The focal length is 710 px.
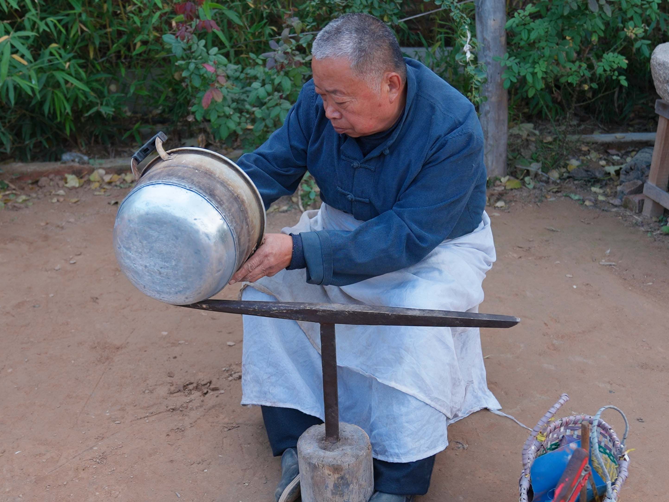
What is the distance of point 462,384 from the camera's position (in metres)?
2.32

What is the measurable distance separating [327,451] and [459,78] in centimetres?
364

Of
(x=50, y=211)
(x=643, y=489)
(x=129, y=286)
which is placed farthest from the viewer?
(x=50, y=211)

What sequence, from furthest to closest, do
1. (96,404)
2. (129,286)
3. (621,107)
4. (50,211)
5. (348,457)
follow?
(621,107), (50,211), (129,286), (96,404), (348,457)

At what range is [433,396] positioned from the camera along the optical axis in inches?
84.2

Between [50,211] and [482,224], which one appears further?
[50,211]

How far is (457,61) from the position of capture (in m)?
4.67

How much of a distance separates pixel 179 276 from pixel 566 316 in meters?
2.31

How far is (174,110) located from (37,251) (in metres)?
1.61

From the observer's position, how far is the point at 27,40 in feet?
15.6

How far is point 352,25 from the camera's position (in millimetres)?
2032

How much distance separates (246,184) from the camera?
6.25 ft

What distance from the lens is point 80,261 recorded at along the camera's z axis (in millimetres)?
4072

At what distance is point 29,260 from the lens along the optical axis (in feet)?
13.4

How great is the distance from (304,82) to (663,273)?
8.20 ft

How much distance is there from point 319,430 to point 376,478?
0.25 metres

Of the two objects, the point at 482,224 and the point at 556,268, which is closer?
the point at 482,224

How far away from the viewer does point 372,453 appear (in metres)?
2.18

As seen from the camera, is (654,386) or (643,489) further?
(654,386)

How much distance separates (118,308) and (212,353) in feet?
2.22

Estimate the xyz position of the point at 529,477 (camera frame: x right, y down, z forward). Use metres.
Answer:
(0.57, 0.66, 2.08)

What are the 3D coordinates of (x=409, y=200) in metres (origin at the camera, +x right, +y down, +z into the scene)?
(0.22, -0.15, 2.12)

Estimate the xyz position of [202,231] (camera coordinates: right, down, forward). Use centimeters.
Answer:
(-32, -5, 171)
